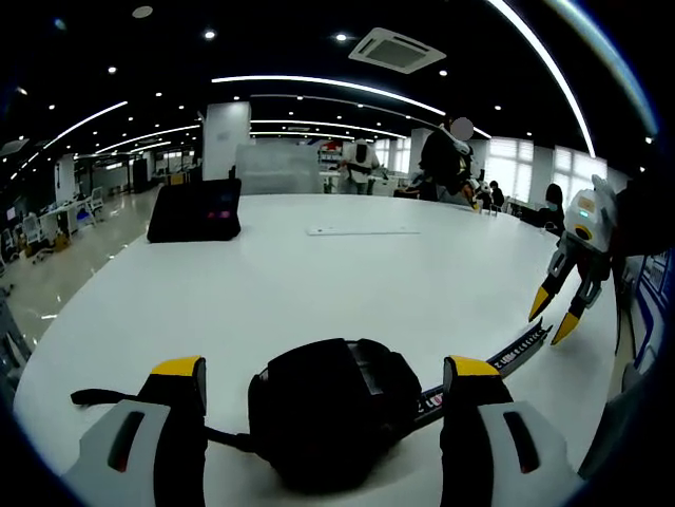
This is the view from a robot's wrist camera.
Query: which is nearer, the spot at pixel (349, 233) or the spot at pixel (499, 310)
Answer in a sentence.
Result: Measured from the camera, the closer of the spot at pixel (349, 233) and the spot at pixel (499, 310) is the spot at pixel (499, 310).
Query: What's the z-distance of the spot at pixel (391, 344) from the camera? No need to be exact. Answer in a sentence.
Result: The distance from the camera to the spot at pixel (391, 344) comes out to 20 cm.
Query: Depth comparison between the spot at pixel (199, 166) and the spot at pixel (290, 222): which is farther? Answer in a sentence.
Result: Of the spot at pixel (199, 166) and the spot at pixel (290, 222), the one sitting further away is the spot at pixel (199, 166).
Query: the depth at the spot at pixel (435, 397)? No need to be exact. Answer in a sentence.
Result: The distance between the lens and the spot at pixel (435, 397) is 13 cm.
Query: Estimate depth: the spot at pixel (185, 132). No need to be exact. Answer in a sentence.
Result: In camera coordinates, the spot at pixel (185, 132) has a depth of 428 cm.
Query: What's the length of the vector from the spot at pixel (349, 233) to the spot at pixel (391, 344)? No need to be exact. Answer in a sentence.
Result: distance from the spot at pixel (349, 233) to the spot at pixel (391, 344) is roughly 34 cm
